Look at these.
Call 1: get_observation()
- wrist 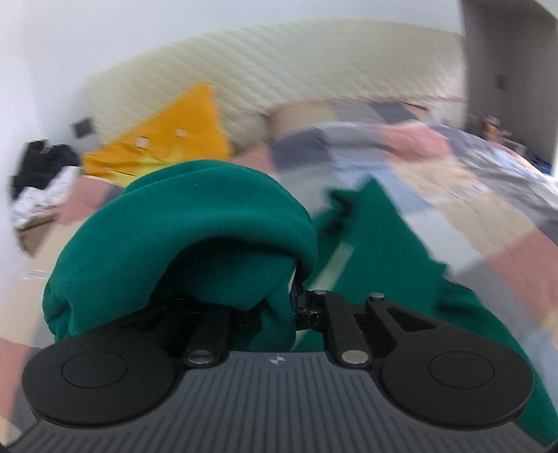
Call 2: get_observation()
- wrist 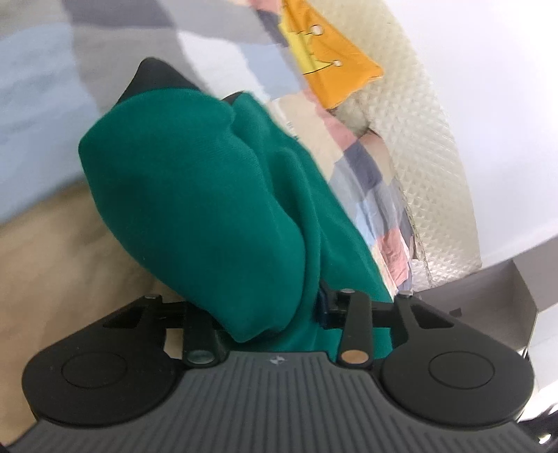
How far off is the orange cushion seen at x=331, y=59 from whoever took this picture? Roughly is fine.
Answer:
Looks like 853mm.
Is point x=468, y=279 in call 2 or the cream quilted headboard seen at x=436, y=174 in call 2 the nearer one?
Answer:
The cream quilted headboard seen at x=436, y=174 in call 2, I think.
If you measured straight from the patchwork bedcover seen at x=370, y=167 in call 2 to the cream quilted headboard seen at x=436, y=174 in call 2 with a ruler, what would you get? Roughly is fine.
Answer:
roughly 494mm
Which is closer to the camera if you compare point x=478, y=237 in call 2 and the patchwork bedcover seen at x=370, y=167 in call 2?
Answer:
The patchwork bedcover seen at x=370, y=167 in call 2.
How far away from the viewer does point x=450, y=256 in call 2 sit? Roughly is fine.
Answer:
Its depth is about 1230mm.
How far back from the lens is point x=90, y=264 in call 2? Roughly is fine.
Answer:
I'd estimate 136mm.
